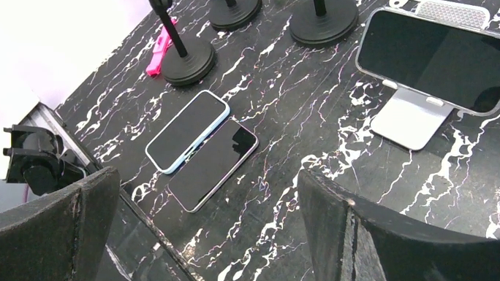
[INFO] the phone at pixel x=230, y=146 size along longest axis (millimetres): 146
[INFO] the phone at pixel x=230, y=146 camera range (millimetres): 475
[INFO] distance camera to the white stand at pixel x=413, y=114 (millimetres): 388
